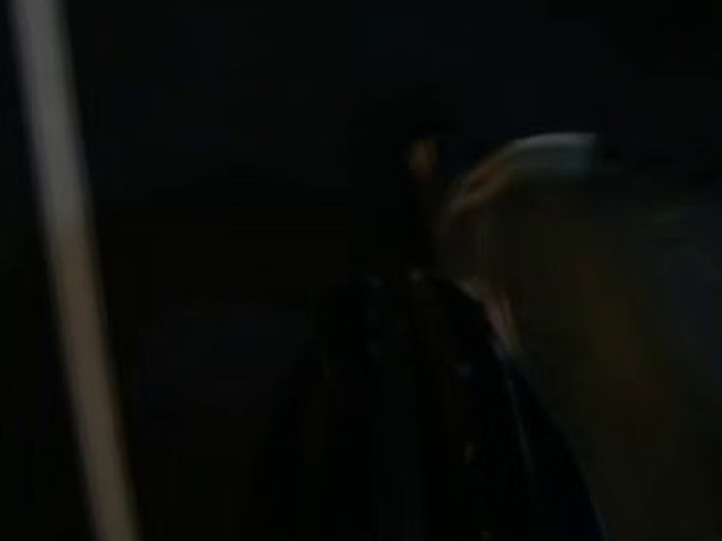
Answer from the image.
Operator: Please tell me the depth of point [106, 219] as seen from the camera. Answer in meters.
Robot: 0.615 meters
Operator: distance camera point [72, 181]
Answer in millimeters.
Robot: 610 millimeters
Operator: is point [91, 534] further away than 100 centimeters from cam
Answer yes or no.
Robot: No
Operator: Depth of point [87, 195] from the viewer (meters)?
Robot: 0.612 meters
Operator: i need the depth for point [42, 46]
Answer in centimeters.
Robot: 59.5 centimeters
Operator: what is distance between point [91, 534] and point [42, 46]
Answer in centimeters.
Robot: 40.7 centimeters
